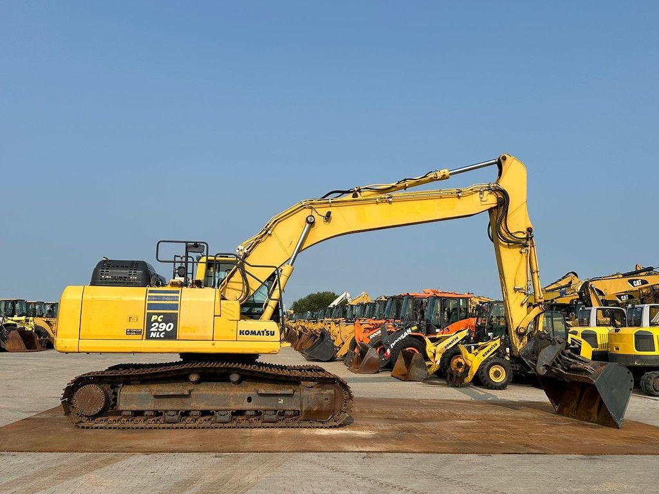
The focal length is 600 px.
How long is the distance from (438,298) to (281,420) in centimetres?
1258

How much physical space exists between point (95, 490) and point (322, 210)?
7.28 m

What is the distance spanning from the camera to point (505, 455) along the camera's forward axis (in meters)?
8.39

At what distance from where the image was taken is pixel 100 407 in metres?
9.70

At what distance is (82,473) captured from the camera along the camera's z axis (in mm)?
7078

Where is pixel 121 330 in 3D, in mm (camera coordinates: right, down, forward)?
(-3339, 1347, 9672)

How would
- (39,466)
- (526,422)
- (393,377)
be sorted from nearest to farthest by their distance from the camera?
(39,466), (526,422), (393,377)

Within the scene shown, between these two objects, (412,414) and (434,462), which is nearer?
(434,462)

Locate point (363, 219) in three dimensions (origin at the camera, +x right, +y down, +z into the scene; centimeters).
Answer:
(73, -58, 1285)

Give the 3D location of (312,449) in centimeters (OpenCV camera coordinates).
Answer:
(-24, 284, 848)

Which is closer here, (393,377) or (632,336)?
(632,336)

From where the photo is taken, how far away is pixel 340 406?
10148 mm

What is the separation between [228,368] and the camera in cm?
974

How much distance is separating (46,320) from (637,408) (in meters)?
32.1

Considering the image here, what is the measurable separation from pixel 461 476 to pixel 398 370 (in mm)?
11222

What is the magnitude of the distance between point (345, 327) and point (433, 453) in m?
18.3

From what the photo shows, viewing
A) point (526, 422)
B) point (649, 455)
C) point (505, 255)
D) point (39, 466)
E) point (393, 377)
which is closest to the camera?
point (39, 466)

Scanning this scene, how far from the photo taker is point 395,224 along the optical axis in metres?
13.1

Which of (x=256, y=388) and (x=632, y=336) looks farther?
(x=632, y=336)

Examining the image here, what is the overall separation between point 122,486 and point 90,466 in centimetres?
101

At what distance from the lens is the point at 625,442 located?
31.2ft

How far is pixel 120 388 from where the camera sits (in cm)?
993

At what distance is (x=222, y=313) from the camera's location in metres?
9.95
